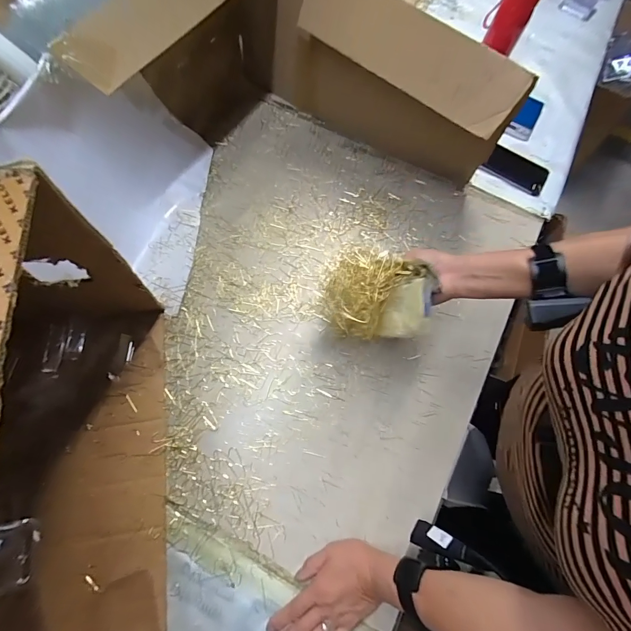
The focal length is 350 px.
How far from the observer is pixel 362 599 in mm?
426

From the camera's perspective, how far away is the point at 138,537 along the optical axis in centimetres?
45.8

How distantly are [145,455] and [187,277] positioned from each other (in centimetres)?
28.4

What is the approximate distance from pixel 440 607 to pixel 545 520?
130 millimetres

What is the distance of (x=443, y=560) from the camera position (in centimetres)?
39.6

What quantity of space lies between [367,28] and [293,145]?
249 mm

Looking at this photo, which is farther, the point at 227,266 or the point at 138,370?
the point at 227,266

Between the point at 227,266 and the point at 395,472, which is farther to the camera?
the point at 227,266

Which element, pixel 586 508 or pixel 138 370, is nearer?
pixel 586 508

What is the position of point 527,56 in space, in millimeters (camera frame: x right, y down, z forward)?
(572, -697, 954)

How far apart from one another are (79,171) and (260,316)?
34.5 cm

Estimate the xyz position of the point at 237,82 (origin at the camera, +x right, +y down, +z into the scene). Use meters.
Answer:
(-0.184, -0.551, 0.838)

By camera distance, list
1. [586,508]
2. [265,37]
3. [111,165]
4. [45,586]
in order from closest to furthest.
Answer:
1. [586,508]
2. [45,586]
3. [111,165]
4. [265,37]

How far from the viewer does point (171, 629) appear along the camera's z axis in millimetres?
431

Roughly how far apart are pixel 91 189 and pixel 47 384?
0.979 feet

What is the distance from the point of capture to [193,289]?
1.969 feet

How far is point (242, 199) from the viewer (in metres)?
0.676

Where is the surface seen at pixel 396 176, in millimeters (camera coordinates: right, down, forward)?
(166, -284, 724)

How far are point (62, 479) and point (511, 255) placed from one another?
65.7 centimetres

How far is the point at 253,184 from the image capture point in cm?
69.9

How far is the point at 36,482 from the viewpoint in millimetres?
465

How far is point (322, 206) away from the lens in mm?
680

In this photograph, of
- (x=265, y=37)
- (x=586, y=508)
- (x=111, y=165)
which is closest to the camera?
(x=586, y=508)
